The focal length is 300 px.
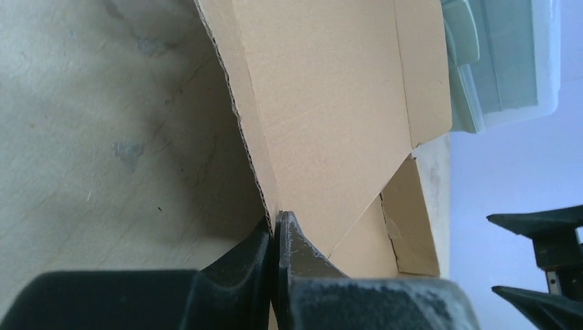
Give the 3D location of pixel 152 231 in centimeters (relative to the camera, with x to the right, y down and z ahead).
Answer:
(-8.5, 3.8, 17.4)

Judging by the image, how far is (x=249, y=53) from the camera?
6.41 inches

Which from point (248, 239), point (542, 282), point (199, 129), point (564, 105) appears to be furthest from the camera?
point (564, 105)

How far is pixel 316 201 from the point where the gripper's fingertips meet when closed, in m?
0.064

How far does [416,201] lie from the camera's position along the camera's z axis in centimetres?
39.5

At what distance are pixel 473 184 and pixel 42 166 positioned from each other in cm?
90.3

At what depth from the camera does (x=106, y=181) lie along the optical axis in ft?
0.519

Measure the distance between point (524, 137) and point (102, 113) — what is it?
3.115 ft

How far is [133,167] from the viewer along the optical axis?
0.169m

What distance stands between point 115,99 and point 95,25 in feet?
0.133

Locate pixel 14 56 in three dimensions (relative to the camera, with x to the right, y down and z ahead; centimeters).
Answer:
(-12.8, -5.0, 13.4)

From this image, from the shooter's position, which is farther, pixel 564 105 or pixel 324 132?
pixel 564 105

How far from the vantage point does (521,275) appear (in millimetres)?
670

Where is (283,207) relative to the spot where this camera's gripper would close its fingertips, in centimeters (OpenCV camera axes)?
(0.0, 0.0, 3.1)

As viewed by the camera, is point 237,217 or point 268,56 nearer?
point 268,56

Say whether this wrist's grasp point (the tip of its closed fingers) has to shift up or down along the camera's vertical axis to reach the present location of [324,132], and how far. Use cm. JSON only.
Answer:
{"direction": "up", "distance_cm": 5.0}

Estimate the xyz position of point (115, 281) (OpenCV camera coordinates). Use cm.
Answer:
(-2.1, 1.3, 3.3)

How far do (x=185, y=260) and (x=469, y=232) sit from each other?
78.7cm

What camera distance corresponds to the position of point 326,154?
0.719ft

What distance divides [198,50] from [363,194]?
6.94 inches

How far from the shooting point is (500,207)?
74.6cm

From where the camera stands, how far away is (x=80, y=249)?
5.75 inches

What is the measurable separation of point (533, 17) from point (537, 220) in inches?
9.36

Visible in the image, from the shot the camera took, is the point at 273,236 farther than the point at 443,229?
No

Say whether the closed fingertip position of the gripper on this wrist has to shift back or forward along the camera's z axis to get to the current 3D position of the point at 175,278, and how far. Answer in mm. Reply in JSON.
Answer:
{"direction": "back", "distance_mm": 115}

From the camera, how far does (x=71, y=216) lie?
0.473 ft

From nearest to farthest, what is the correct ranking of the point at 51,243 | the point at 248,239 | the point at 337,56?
the point at 248,239 → the point at 51,243 → the point at 337,56
